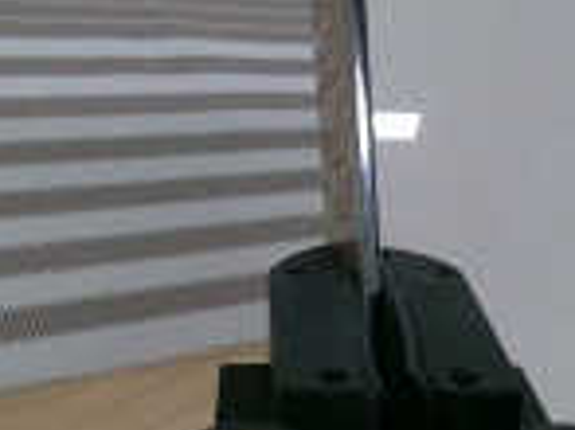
Input: I'd like the distance from the camera to the spot at (299, 349).
Output: About 8.2 cm.
Input: I'd like the distance from the camera to the spot at (279, 166).
Output: About 32.7 cm.
Input: I'd like the distance from the camera to the spot at (244, 271).
Output: About 28.1 cm.
Input: I'd like the distance from the camera to the spot at (217, 9).
Output: About 39.2 cm.
